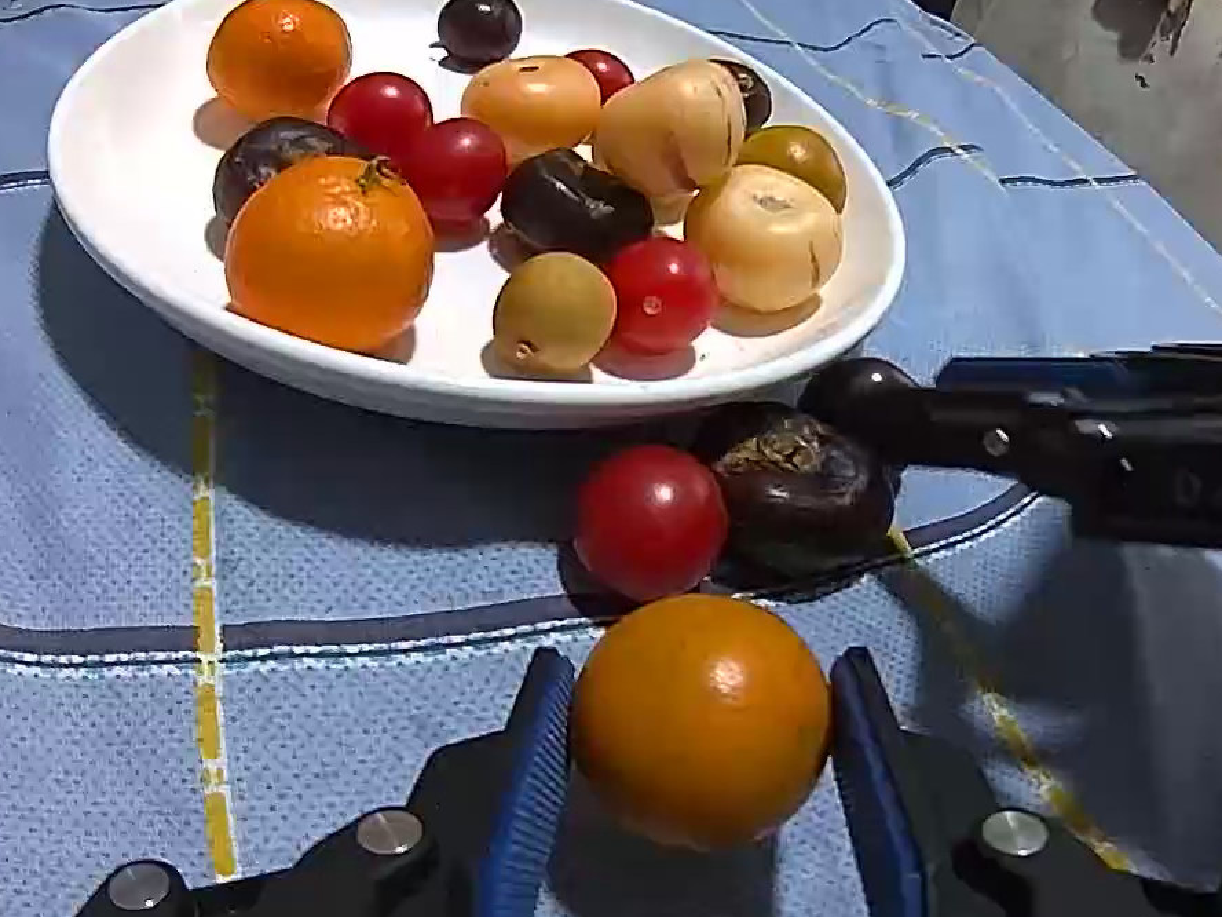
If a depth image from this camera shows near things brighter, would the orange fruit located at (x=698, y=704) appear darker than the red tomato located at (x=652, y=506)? no
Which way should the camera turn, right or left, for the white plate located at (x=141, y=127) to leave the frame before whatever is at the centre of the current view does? right
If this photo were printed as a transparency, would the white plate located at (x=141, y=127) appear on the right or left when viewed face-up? left
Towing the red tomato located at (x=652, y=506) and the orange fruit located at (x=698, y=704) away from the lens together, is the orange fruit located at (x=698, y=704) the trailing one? yes
